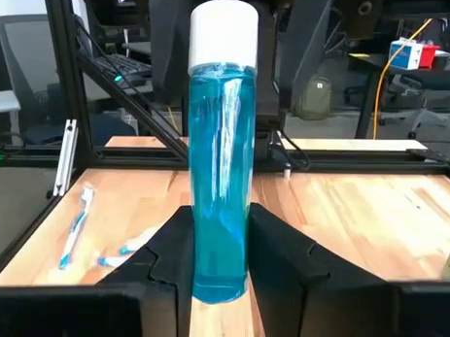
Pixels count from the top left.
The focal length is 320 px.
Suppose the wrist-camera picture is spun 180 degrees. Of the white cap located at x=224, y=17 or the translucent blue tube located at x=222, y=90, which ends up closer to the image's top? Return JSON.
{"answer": "the translucent blue tube"}

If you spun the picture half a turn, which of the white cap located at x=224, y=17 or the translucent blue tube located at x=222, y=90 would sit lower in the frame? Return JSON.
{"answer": "the white cap"}

